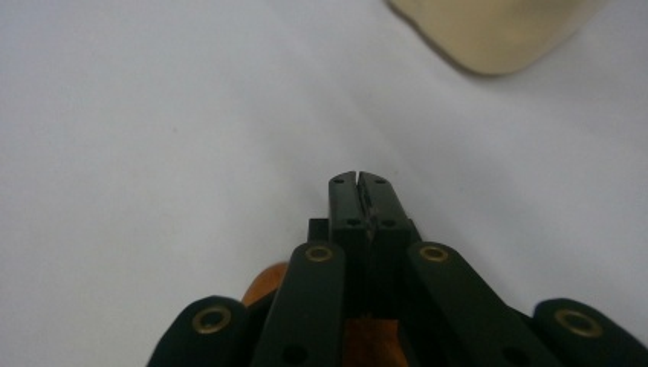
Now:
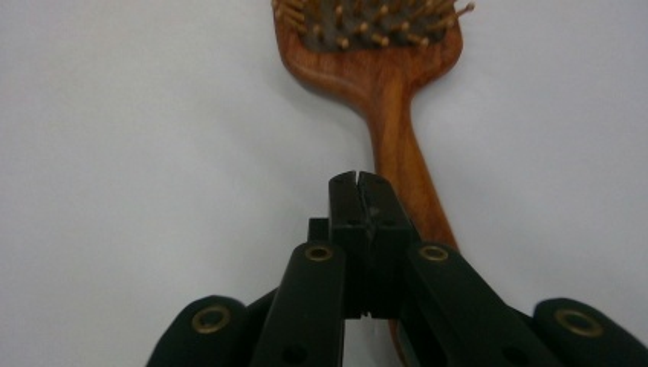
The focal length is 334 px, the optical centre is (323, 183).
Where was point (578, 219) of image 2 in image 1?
out of view
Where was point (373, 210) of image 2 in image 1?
on the gripper
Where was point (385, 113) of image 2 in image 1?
out of view
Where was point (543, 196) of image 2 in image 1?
out of view
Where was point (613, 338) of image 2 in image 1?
on the gripper
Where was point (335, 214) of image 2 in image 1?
on the gripper
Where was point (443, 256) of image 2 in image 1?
on the gripper
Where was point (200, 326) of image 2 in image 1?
on the gripper
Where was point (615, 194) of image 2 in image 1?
out of view
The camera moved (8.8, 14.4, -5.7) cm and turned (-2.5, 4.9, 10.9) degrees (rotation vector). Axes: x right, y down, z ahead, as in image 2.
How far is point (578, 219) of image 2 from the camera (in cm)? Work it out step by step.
Same point in image 1: out of view, so can't triangulate
Estimated depth ≈ 13.4 cm
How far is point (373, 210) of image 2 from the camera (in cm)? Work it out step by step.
Same point in image 1: it moves with the camera, so can't triangulate
Estimated depth ≈ 8.2 cm
